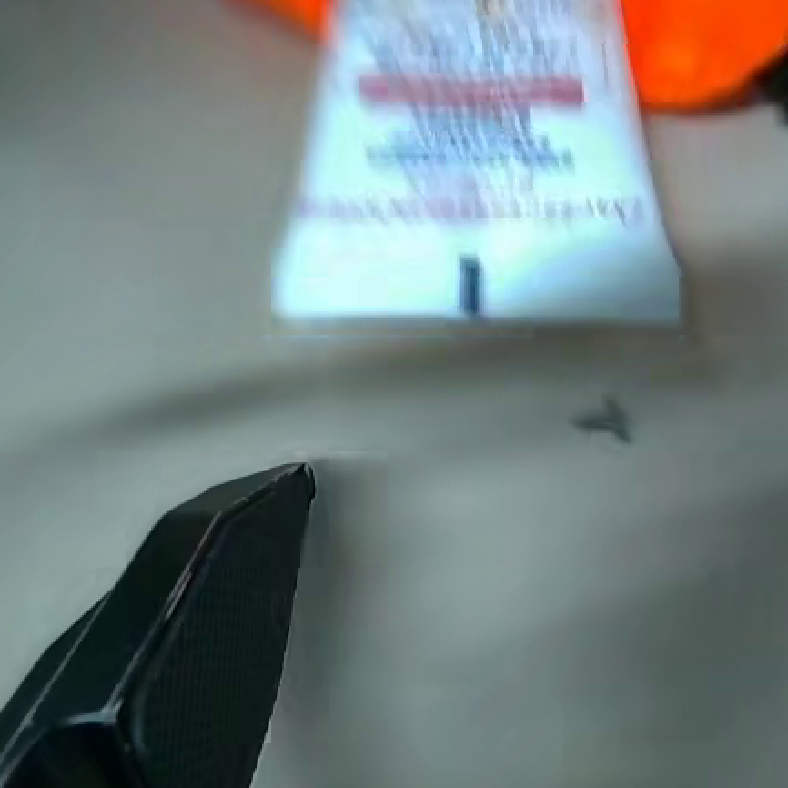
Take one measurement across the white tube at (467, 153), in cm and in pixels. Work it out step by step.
True size ≈ 5.7 cm
Opposite edges: (307, 153), (647, 155)
Size in the image = √((647 − 307)² + (155 − 153)²) = 340 px
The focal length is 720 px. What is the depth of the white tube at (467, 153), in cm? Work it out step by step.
Distance = focal length × true size / size in the image = 720 × 5.7 / 340 = 12.1 cm
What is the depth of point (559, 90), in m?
0.12
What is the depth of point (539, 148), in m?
0.12
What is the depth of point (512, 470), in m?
0.11
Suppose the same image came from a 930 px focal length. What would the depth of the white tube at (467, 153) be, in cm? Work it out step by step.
Distance = focal length × true size / size in the image = 930 × 5.7 / 340 = 15.6 cm
